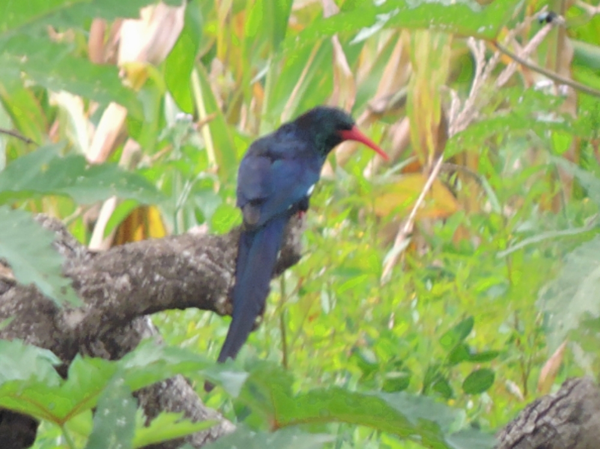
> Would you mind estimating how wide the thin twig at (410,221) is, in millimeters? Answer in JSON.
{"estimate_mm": 7}
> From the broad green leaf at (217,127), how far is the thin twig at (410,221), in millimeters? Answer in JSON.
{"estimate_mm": 355}
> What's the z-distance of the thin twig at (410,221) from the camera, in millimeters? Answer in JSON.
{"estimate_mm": 895}
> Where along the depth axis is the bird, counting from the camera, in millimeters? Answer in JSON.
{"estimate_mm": 873}
